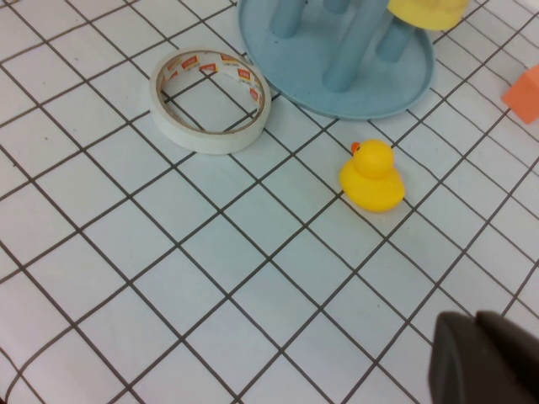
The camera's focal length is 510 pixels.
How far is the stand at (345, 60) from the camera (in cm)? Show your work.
Physical size ≈ 16.8 cm
Opposite edges: (252, 60), (434, 60)
Size in the image = 434 − 252 = 182 px
Distance = focal length × physical size ÷ size in the image = 510 × 16.8 ÷ 182 = 47.1 cm
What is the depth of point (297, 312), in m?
0.330
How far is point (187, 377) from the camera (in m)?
0.296
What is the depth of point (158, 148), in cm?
36.6
